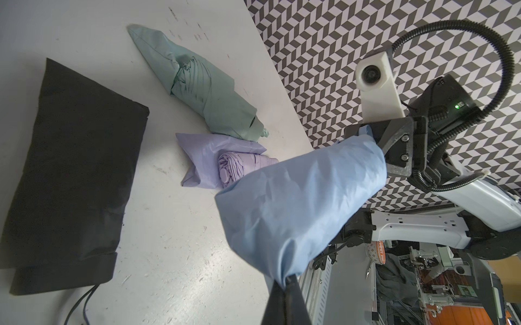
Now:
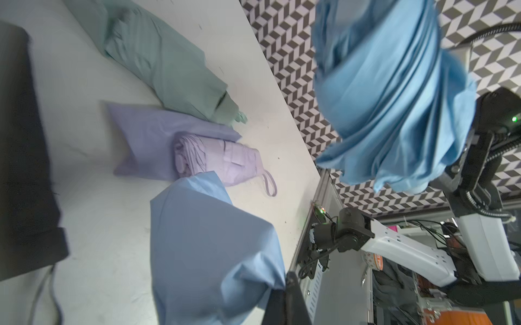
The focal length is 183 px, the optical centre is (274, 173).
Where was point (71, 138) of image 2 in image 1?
[156, 160]
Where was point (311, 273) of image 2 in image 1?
[323, 265]
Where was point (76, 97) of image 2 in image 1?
[156, 129]
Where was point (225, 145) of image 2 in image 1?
[255, 158]
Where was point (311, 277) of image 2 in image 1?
[322, 268]
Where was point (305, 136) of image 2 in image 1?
[313, 141]
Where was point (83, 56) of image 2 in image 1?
[157, 97]
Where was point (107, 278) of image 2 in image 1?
[184, 263]
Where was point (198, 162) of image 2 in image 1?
[238, 174]
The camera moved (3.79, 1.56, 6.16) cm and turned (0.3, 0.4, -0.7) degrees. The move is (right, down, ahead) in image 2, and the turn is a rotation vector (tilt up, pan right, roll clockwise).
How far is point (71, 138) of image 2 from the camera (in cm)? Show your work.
In image 1: (156, 160)
Lens distortion: small
Corrected for the turn = (156, 160) rotated by (-0.3, -0.4, 0.7) degrees = (154, 159)
Shift in x = 154 − 71 = 83 px
Pixels from centre = 154 − 274 = -120 px
Depth = (focal length × move right − pixels from centre × move ahead) ÷ shift = (183 × 3.79 − (-120) × 6.16) ÷ 83 = (693.57 − (-739.2)) ÷ 83 = 1432.77 ÷ 83 = 17.3 cm
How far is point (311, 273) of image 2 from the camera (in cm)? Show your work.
In image 1: (323, 265)
Lens distortion: small, but non-square pixels can throw off triangulation
Estimated depth ≈ 43.0 cm
